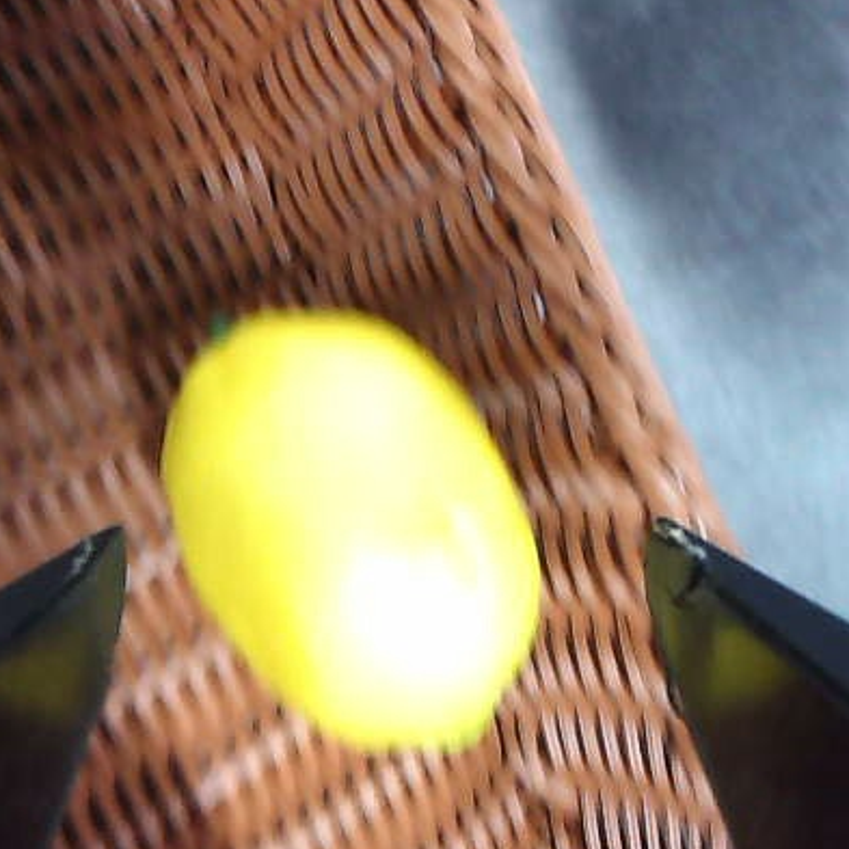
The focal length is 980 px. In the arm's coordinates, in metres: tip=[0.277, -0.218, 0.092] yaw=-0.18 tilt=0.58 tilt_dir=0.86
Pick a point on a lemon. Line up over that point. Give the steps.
Lemon: pixel (355, 526)
Spot straight below the gripper: (349, 547)
Gap right in the picture ≈ 0.000 m
Gap up in the picture ≈ 0.003 m
Picture right, in the arm's axes = (cos(yaw), sin(yaw)) = (cos(-0.18), sin(-0.18)) = (0.984, -0.179)
Picture up, in the arm's axes = (-sin(yaw), cos(yaw)) = (0.179, 0.984)
Move = gap right * picture right + gap up * picture up = 0.000 * (0.984, -0.179) + 0.003 * (0.179, 0.984) = (0.001, 0.003) m
New position = tip + move = (0.277, -0.218) + (0.001, 0.003) = (0.278, -0.215) m
Length of the move = sqrt(0.001^2 + 0.003^2) = 0.003 m
Lined up before the move (within 0.02 m)? 0.003 < 0.02, so yes
